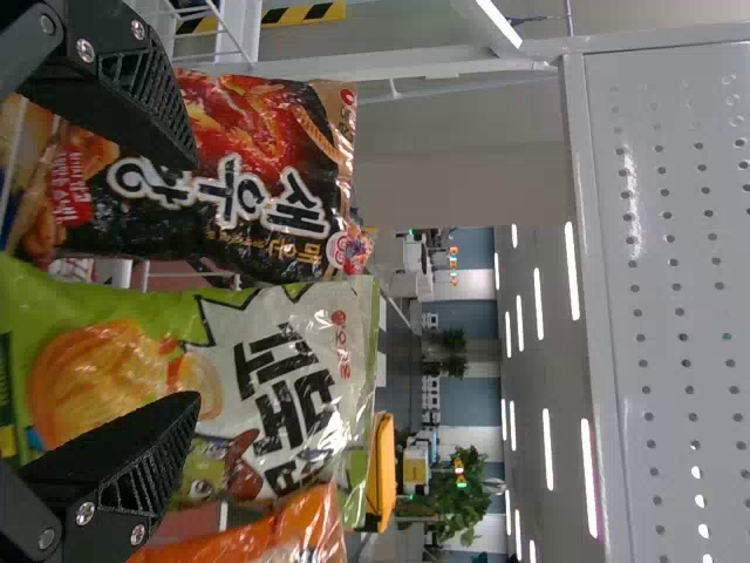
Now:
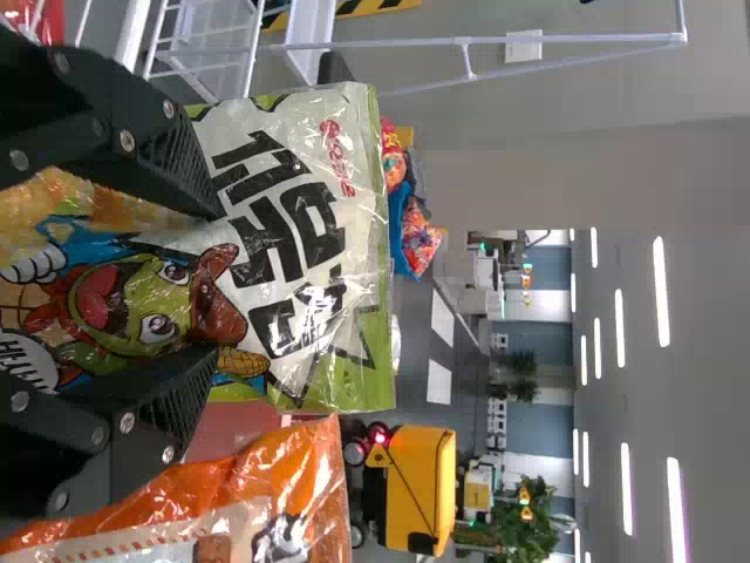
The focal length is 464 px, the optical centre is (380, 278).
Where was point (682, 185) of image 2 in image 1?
hidden
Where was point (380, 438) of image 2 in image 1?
hidden
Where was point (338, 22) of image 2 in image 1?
[263, 33]
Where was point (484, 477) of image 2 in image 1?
[421, 453]
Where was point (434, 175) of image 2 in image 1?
[364, 183]
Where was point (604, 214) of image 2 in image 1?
[518, 213]
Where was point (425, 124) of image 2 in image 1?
[355, 137]
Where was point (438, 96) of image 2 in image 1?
[366, 111]
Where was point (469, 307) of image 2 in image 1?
[400, 291]
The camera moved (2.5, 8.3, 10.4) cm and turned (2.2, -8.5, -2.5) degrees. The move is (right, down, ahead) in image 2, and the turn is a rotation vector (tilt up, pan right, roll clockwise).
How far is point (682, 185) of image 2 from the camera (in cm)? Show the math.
Same point in image 1: hidden, so can't triangulate
Depth ≈ 163.0 cm
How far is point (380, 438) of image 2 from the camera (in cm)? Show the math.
Same point in image 1: hidden, so can't triangulate
Depth ≈ 304.9 cm
